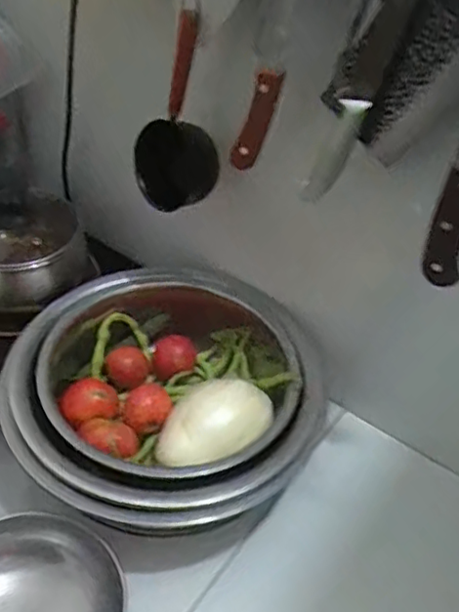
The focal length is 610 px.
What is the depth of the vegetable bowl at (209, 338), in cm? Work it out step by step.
Edges: (34, 375), (301, 375)
Actual size ~ 31.1 cm
Apparent size = 301 - 34 = 267 px
Distance = focal length * actual size / apparent size = 610 * 31.1 / 267 = 71.1 cm
